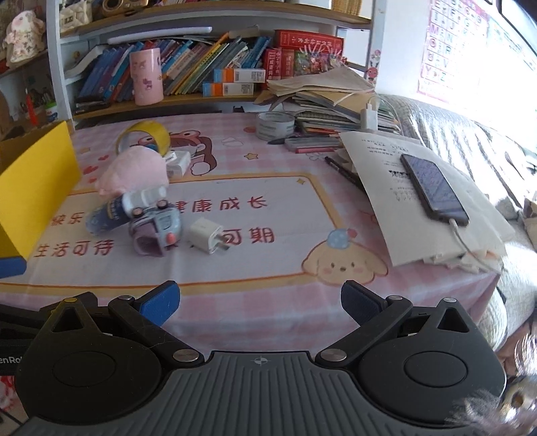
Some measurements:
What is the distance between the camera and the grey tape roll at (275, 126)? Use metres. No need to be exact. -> About 0.48 metres.
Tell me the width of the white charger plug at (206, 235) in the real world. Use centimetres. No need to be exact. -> About 3 centimetres.
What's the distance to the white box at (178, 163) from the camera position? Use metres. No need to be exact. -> About 0.37 metres.
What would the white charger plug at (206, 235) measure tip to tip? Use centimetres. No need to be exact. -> About 5 centimetres.
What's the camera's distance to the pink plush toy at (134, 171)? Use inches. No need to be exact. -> About 11 inches.
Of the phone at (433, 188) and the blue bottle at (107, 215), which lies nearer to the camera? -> The blue bottle.
